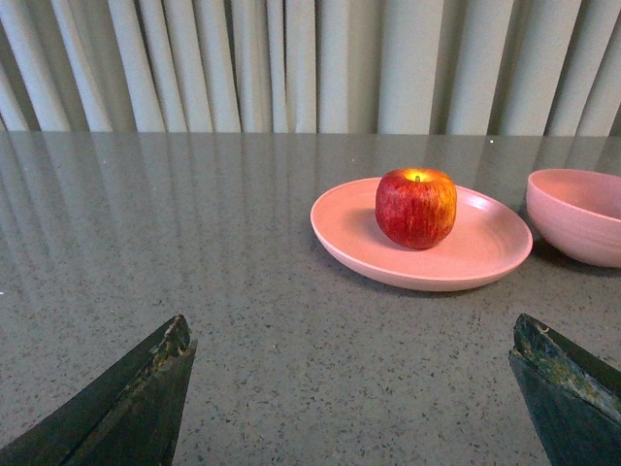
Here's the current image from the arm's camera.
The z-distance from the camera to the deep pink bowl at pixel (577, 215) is 0.30 m.
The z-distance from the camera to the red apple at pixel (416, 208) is 0.31 m.
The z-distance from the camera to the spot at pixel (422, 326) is 0.27 m.
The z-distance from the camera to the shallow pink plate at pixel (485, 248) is 0.35 m.
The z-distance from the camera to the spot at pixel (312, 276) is 0.32 m.
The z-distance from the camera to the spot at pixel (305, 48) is 0.64 m.
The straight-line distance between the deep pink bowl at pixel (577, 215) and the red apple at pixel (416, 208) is 0.12 m.
